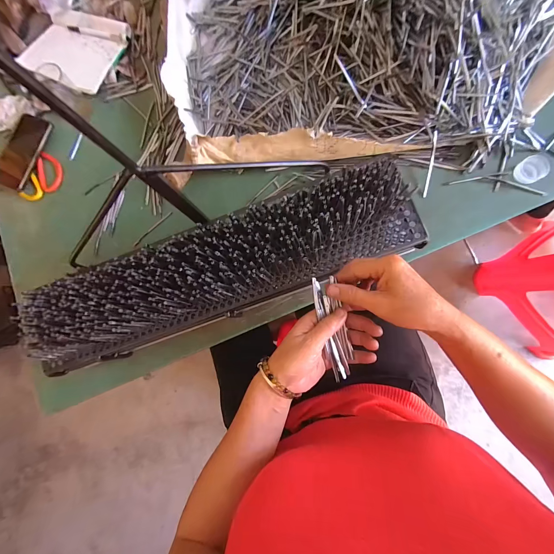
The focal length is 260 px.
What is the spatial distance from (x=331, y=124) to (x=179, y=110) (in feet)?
0.903

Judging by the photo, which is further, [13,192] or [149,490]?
[149,490]

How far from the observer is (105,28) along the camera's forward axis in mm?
565

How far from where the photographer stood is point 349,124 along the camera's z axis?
18.56 inches

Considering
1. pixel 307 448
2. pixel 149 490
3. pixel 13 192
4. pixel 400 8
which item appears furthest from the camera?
pixel 149 490

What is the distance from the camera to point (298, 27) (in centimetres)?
50.2

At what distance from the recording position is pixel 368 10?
424 millimetres

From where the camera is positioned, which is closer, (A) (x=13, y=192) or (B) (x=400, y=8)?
(B) (x=400, y=8)

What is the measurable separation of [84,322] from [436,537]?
0.441 m

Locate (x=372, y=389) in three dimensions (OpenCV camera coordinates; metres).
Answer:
(0.158, 0.187, 0.431)

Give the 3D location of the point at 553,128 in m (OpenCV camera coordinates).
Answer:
(0.482, -0.258, 0.450)

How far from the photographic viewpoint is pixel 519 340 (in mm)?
972

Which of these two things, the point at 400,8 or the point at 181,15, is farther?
the point at 181,15

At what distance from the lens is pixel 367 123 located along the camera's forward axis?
1.490 ft

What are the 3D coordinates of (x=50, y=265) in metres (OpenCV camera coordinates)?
(-0.489, -0.025, 0.567)

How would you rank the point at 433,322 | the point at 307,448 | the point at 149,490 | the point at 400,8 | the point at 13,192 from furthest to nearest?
1. the point at 149,490
2. the point at 13,192
3. the point at 400,8
4. the point at 307,448
5. the point at 433,322

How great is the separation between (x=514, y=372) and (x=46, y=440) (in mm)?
1595

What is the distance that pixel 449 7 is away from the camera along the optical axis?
15.12 inches

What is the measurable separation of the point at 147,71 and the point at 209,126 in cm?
21.4

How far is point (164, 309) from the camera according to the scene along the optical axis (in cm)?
35.8

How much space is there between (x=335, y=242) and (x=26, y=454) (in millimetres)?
1587

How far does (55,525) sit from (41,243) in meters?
1.413

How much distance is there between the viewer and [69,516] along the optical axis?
117.0 cm
